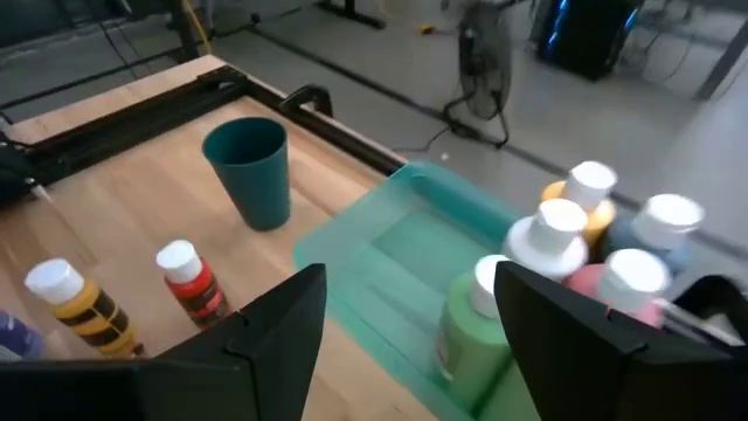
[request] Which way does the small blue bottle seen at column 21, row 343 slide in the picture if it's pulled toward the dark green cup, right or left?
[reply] Right.
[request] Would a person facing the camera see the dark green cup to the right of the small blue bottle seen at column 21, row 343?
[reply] No.
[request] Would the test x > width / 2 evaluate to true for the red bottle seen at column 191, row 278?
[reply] No.
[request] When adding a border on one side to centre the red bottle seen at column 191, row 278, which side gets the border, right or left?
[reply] Left.
